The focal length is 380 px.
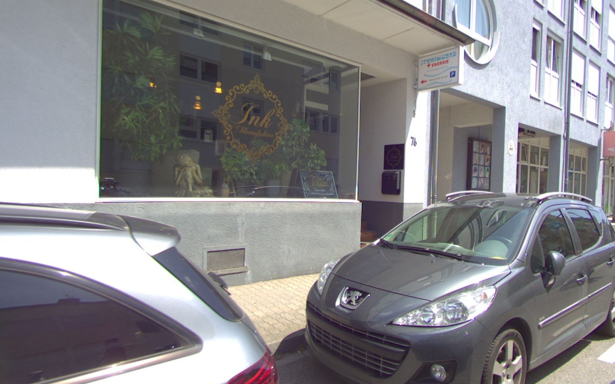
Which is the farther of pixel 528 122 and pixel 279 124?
pixel 528 122

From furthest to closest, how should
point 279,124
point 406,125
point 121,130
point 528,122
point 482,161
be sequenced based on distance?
1. point 482,161
2. point 528,122
3. point 406,125
4. point 279,124
5. point 121,130

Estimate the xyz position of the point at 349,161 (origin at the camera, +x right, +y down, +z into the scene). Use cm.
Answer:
(95, -66, 832)

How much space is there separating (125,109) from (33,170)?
1.11m

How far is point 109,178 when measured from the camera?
4.71 meters

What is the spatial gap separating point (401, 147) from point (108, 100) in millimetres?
5102

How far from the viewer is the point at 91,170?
4.85 m

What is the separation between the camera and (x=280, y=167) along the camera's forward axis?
19.8ft

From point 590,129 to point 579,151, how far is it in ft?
14.1

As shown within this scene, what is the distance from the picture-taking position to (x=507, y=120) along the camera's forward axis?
9.93m

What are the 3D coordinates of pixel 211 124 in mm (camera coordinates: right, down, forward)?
(-2540, -1736, 10182)

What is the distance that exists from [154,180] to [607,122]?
17871mm

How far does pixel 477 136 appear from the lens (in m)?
12.0

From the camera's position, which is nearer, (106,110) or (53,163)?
(53,163)

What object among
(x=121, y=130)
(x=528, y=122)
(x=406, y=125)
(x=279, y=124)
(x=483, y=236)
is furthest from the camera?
(x=528, y=122)

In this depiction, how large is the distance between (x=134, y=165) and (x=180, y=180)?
0.76m

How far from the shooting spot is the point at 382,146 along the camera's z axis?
776 centimetres

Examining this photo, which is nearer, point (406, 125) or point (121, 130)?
point (121, 130)

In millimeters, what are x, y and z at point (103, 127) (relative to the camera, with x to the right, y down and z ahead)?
(-2452, -748, 4656)

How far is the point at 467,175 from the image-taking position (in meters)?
11.9

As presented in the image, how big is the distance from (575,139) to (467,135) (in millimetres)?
5154

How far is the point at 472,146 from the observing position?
38.8 feet

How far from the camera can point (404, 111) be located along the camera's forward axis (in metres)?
7.35
